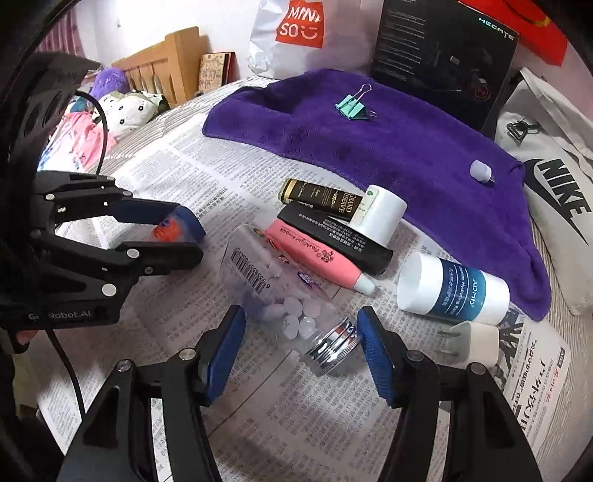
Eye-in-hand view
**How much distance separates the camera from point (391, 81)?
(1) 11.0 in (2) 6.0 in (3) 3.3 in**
1

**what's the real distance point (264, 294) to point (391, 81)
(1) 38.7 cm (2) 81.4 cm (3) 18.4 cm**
1

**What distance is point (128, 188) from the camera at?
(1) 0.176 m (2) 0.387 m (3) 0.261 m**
1

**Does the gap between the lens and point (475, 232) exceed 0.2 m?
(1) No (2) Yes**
1

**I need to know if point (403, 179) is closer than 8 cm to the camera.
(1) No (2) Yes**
1

